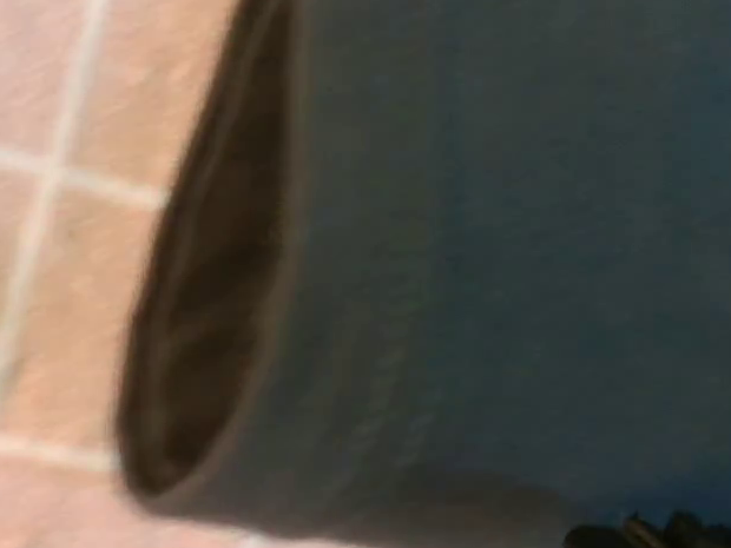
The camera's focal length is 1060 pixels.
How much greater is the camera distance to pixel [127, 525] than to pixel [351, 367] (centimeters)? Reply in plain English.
Depth-wise, pixel [127, 525] exceeds pixel [351, 367] by 4.9 cm.
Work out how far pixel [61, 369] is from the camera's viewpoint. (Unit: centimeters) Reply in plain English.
In this image, the depth of pixel [61, 369] is roughly 15.5 cm.
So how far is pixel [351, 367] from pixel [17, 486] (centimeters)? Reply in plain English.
Measured in 3D, the distance from pixel [351, 367] to pixel [17, 486] is 6.8 cm.
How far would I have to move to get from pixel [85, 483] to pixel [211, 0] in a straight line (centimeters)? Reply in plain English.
The direct distance between pixel [85, 483] and pixel [211, 0] works out to 7.5 cm.
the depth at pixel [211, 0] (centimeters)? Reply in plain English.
From where the picture was taken, pixel [211, 0] is about 15.9 cm away.
